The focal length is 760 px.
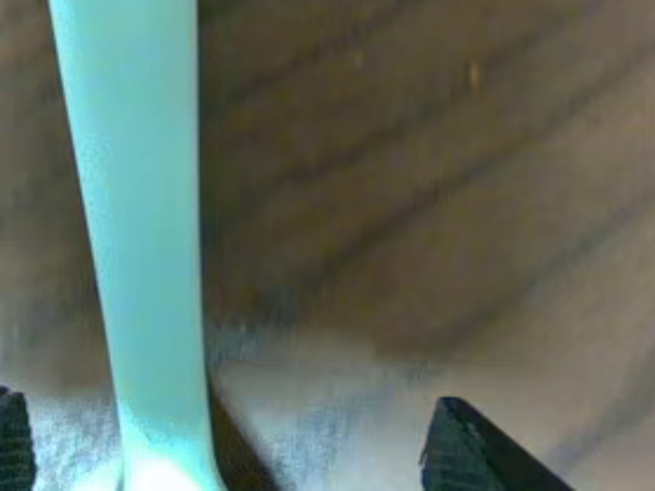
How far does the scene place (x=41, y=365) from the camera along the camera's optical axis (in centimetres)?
11.1

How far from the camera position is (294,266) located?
0.11 meters

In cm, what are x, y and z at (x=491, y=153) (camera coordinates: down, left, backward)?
(-1.3, -2.3, -11.2)

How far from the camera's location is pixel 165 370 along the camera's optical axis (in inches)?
4.39

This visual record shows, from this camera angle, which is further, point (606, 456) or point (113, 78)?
point (606, 456)

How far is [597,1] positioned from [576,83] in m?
0.01

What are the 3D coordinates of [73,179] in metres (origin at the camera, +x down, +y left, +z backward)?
(-0.009, 0.037, -0.107)

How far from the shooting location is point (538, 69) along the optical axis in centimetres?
11.0

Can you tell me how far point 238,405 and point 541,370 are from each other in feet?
0.15

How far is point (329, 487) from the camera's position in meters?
0.12

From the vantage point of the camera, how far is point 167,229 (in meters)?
0.11

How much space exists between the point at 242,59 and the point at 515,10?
0.04m

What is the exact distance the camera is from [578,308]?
0.383 ft

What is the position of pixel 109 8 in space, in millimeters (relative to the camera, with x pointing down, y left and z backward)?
(-32, 29, -98)

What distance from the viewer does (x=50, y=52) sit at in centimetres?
10.3

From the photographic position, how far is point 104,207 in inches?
4.17

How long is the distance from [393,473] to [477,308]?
0.03 m
